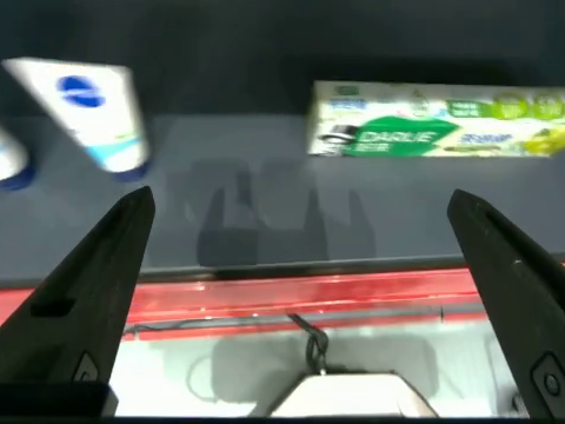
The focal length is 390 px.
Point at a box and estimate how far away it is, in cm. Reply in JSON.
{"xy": [373, 118], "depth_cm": 28.8}
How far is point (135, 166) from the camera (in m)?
0.291
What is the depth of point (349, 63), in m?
0.363
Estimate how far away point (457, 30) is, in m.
0.388
